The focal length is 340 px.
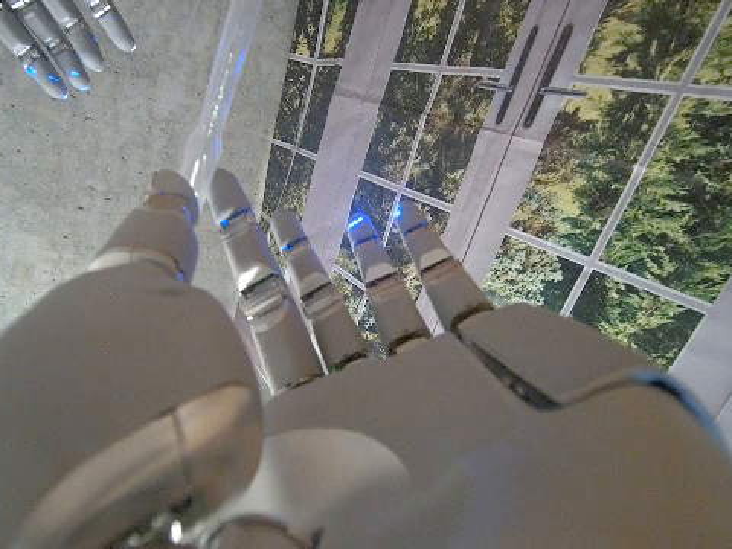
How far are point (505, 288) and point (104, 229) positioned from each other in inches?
33.14

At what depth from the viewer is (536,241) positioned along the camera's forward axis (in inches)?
19.51

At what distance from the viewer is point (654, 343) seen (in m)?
0.41

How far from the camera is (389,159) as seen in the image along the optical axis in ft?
2.19

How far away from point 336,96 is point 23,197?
0.66 metres

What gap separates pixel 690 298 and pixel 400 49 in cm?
57.0

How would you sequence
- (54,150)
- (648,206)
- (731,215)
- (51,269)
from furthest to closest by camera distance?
(51,269) → (54,150) → (648,206) → (731,215)

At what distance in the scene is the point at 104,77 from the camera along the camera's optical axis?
64.9cm

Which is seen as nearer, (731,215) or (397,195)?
(731,215)

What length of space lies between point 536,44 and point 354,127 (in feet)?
1.15

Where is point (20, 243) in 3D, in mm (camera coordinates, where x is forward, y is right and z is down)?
(650, -699, -58)

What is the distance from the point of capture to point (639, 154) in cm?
42.7

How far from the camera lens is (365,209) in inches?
27.75

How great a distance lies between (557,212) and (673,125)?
0.14 meters

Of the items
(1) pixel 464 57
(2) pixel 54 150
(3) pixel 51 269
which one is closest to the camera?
(1) pixel 464 57

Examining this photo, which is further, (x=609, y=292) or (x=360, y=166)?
(x=360, y=166)

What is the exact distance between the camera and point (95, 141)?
67.5cm

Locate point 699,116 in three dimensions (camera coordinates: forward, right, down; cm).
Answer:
(39.7, 36.0, -15.7)

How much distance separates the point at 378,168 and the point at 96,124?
0.58m

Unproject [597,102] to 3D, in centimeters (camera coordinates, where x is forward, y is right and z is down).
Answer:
(45.6, 29.1, -20.0)

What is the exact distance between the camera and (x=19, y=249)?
0.65 m

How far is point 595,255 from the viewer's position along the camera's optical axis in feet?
1.48

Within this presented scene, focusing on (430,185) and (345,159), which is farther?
(345,159)
